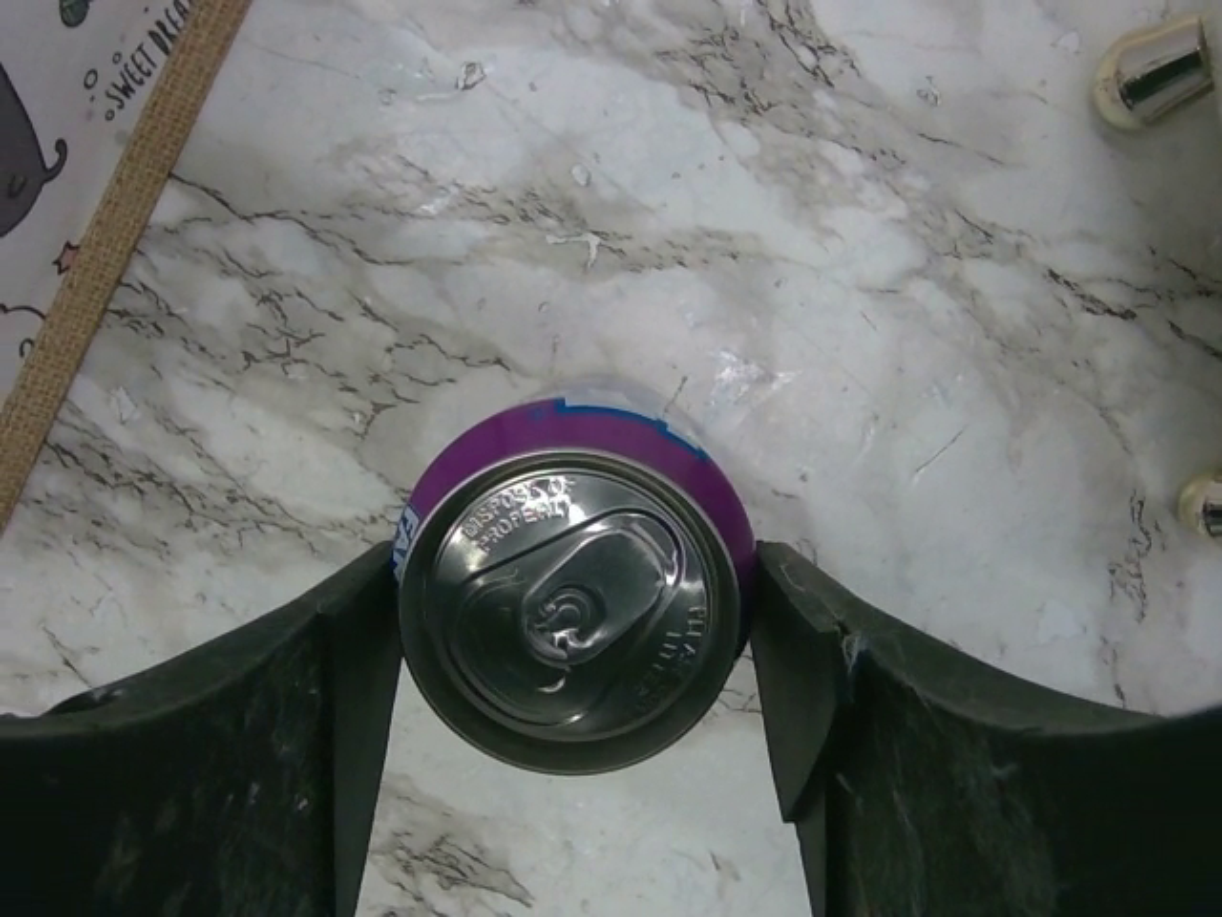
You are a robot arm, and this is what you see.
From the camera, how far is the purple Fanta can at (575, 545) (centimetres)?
11.7 centimetres
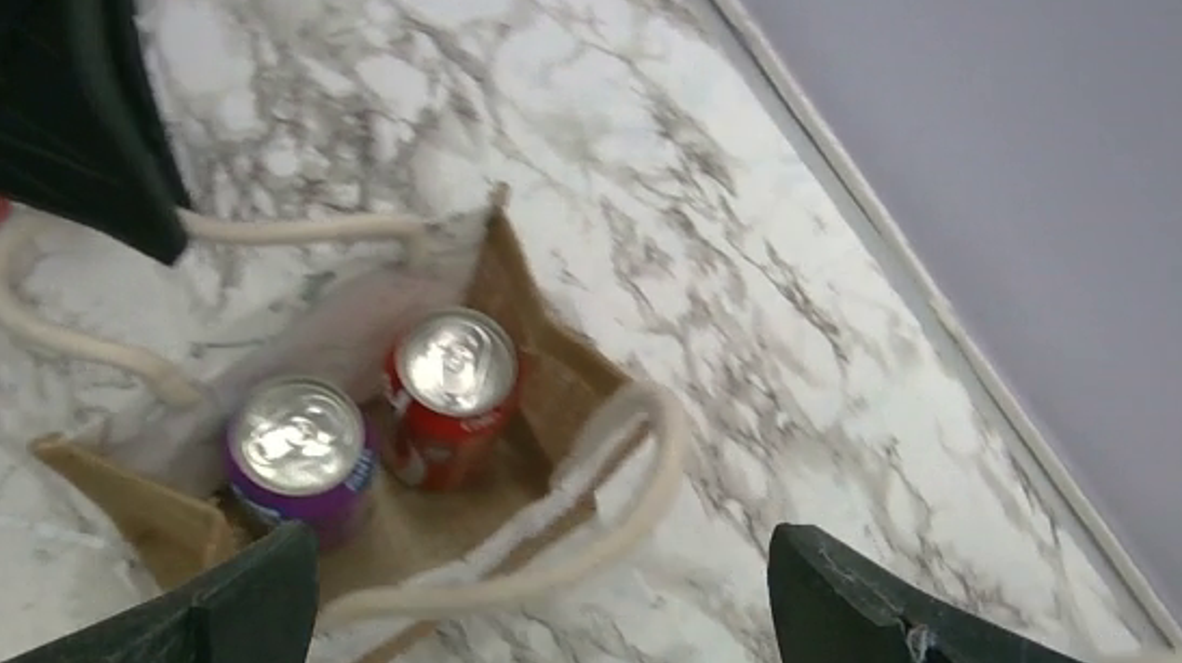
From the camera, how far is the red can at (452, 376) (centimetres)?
38.7 centimetres
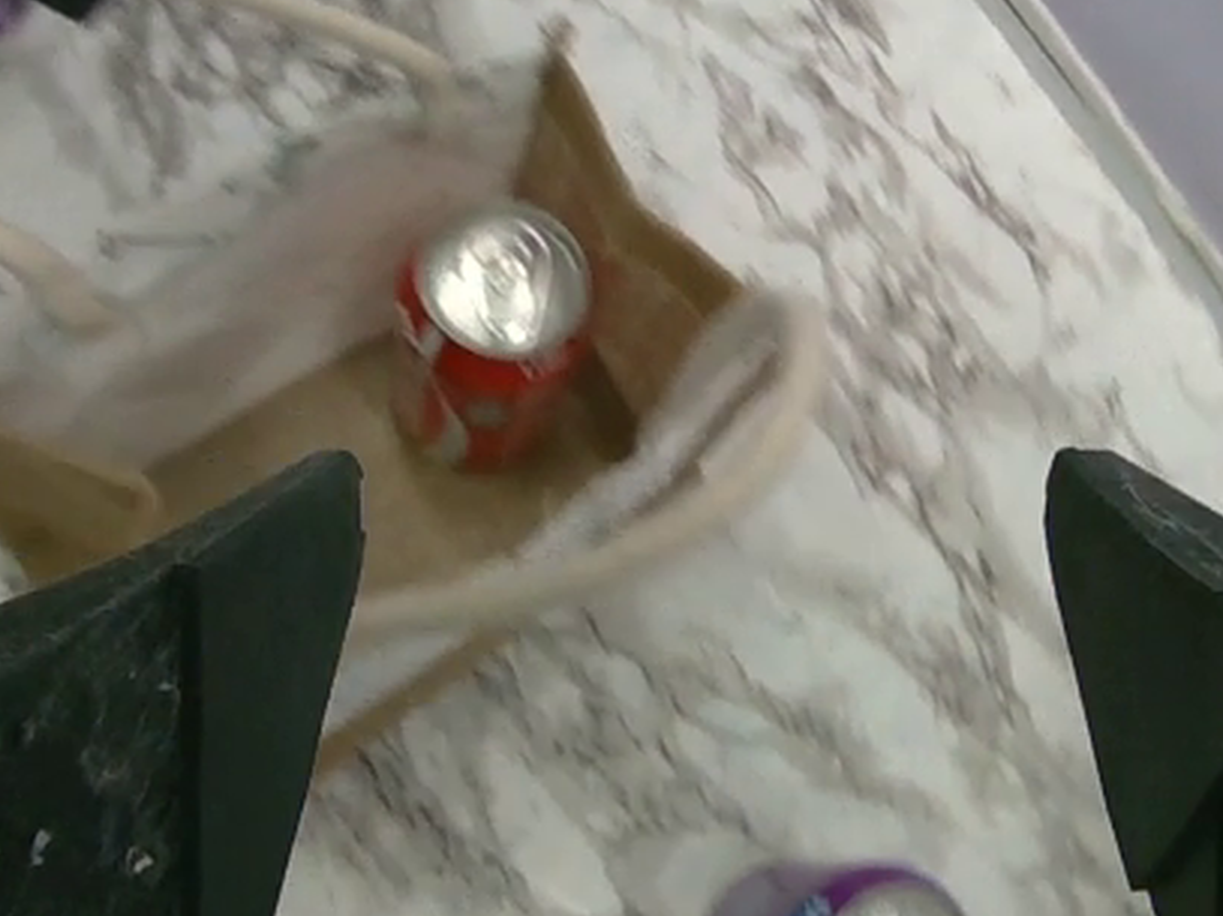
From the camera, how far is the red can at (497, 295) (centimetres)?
37.5 centimetres
